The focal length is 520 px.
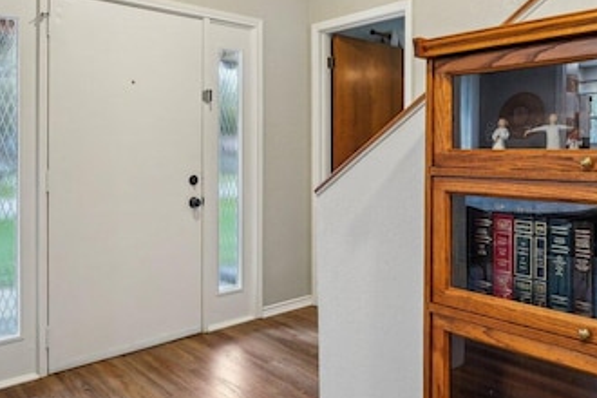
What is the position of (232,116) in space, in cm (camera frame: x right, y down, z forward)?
(-45, -58, 357)

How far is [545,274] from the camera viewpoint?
4.18 feet

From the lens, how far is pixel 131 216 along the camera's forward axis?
3.18 metres

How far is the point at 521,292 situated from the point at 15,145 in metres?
2.52

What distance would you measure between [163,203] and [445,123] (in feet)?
7.57

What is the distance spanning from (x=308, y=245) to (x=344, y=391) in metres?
1.94

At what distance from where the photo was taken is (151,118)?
3.18 meters

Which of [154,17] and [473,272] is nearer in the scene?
[473,272]

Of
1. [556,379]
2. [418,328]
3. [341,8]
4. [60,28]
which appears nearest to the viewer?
[556,379]

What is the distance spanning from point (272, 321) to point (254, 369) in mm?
770

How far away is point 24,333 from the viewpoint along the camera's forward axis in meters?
2.88

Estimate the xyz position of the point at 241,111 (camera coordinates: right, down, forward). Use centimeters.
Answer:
(-39, -62, 360)

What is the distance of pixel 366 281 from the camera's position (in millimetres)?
1985

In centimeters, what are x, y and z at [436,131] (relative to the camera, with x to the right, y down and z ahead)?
(37, -18, 136)

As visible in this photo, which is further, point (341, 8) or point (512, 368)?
point (341, 8)

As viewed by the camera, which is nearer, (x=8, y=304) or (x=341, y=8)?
(x=8, y=304)

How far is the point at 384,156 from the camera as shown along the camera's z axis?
1848 mm

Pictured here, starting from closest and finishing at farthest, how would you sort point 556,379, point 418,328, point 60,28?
point 556,379, point 418,328, point 60,28

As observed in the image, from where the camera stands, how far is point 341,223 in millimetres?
2059

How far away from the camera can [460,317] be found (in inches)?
53.8

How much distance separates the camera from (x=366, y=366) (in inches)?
80.3

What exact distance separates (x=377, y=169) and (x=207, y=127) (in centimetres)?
181

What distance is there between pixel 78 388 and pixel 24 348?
1.20 ft
